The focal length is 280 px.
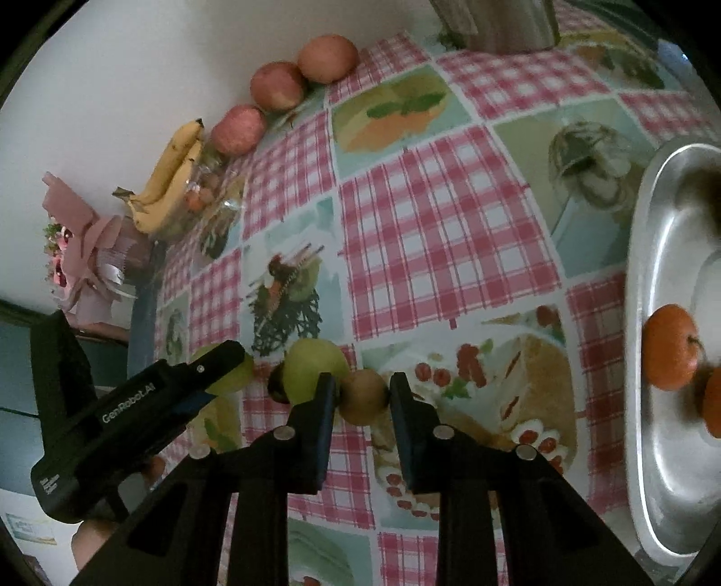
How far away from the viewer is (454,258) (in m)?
0.146

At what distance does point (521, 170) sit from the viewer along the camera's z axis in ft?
0.424

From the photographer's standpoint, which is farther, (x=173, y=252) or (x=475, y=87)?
(x=173, y=252)

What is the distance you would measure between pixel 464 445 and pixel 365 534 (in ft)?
0.424

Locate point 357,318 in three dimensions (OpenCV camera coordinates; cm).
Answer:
(-0.1, 0.5, 17.3)

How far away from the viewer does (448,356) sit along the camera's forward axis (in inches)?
5.43

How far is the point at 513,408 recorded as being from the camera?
114 millimetres

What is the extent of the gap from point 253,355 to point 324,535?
15.8 cm

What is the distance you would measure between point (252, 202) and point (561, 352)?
1.005 feet

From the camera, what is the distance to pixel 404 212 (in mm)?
168

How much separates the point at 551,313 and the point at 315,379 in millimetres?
125

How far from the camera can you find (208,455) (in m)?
0.064

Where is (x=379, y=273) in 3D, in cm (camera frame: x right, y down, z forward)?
(1.2, -2.3, 17.0)

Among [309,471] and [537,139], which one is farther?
[537,139]

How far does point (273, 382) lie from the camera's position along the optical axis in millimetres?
176

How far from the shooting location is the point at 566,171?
4.45 inches

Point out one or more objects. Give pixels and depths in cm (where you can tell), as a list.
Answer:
- kiwi (362, 397): 11.7 cm
- tray (668, 263)

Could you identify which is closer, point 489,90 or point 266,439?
point 266,439
